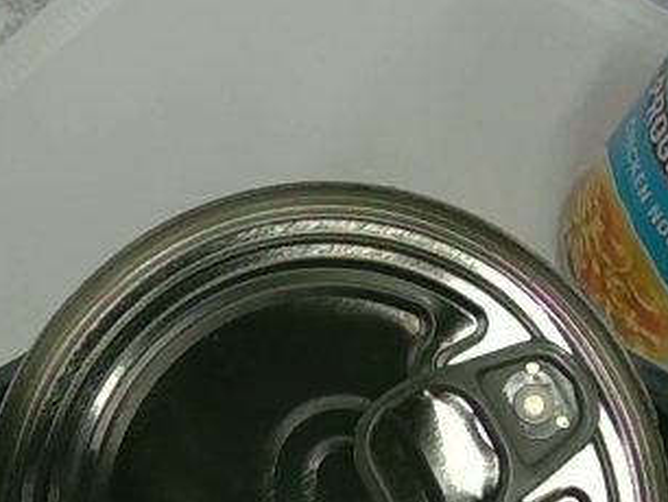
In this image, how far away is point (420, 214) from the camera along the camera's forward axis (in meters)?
0.11

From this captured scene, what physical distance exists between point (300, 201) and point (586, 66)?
0.24 m

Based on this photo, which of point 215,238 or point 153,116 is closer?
point 215,238

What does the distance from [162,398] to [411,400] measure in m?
0.03

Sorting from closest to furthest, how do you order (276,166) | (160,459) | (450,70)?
(160,459) < (276,166) < (450,70)

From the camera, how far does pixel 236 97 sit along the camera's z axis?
297 millimetres

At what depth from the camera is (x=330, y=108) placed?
30.0 cm

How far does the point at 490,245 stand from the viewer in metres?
0.11

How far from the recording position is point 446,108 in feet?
1.00

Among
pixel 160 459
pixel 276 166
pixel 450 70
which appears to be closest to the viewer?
pixel 160 459

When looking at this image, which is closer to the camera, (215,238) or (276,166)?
(215,238)

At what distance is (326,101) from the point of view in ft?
0.99

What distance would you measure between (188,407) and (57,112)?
20.7cm

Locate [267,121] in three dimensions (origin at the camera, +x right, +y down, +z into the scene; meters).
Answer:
(-0.023, -0.045, 0.295)

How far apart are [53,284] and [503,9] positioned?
193mm

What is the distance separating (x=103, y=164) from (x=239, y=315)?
0.614 ft

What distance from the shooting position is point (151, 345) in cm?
10.7

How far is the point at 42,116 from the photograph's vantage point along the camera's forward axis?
11.20 inches

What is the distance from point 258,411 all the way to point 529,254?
0.132 ft

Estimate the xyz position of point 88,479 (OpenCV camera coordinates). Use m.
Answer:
(-0.029, 0.027, 0.101)

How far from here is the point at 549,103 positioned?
0.31 m

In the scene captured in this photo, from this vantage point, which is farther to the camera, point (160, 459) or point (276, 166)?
point (276, 166)

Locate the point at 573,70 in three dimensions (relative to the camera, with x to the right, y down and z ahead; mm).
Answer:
(89, -67, 316)
